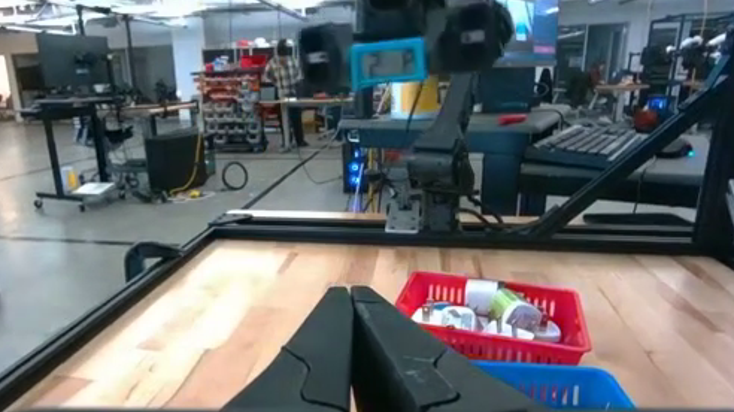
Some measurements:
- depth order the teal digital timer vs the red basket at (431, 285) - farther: the red basket
